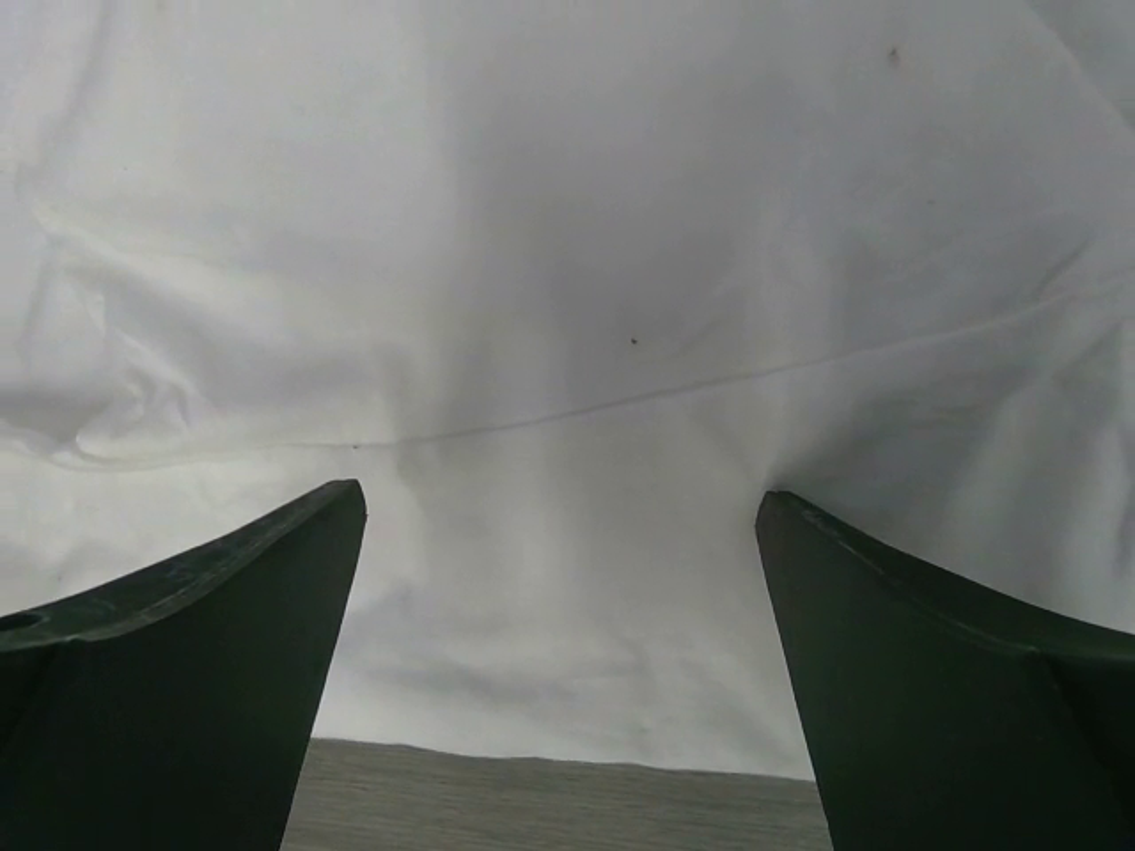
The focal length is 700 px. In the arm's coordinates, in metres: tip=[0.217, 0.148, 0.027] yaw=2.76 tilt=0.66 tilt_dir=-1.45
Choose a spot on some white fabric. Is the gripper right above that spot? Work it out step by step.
White fabric: pixel (577, 275)
Going straight down, the gripper lands at: (582, 481)
Gap right in the picture ≈ -0.001 m
Gap up in the picture ≈ 0.047 m
Picture right, in the arm's axes = (cos(yaw), sin(yaw)) = (cos(2.76), sin(2.76)) = (-0.928, 0.372)
Picture up, in the arm's axes = (-sin(yaw), cos(yaw)) = (-0.372, -0.928)
Move = gap right × picture right + gap up × picture up = -0.001 × (-0.928, 0.372) + 0.047 × (-0.372, -0.928) = (-0.017, -0.044) m
New position = tip + move = (0.217, 0.148) + (-0.017, -0.044) = (0.200, 0.104) m
Distance to move = √((-0.017)² + (-0.044)²) = 0.047 m
Lined up (within 0.02 m)? 0.047 ≥ 0.02, so no
